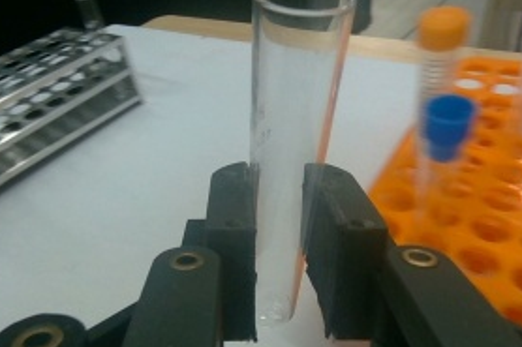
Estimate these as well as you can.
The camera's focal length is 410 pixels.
Question: Which side of the frame, right or left, holds the blue cap at column 449, row 111?
Answer: right

Question: In OpenGL-style texture coordinates with v = 0 at the bottom of the image, which has the greater v, the orange cap at column 444, row 21 or the blue cap at column 449, row 111?
Answer: the orange cap

